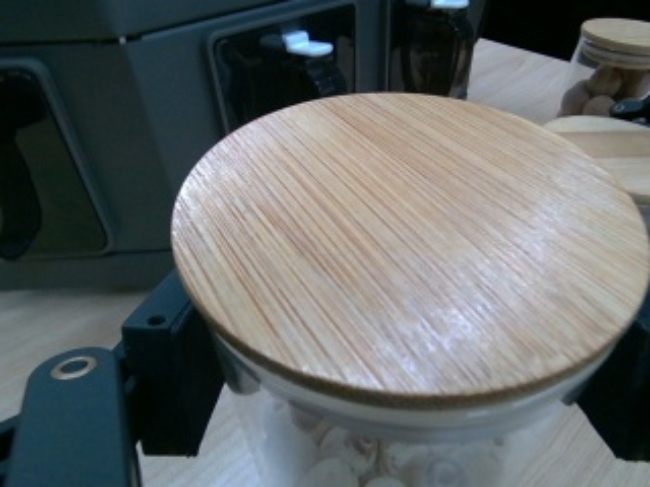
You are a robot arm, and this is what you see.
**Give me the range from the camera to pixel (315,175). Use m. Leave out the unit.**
0.075

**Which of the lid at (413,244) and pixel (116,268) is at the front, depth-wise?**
lid at (413,244)

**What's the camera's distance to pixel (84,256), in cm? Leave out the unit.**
16.7

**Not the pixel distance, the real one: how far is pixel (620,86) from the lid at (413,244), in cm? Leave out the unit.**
27.2

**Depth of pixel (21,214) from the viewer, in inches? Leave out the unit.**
5.9

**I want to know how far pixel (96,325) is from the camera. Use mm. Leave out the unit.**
180

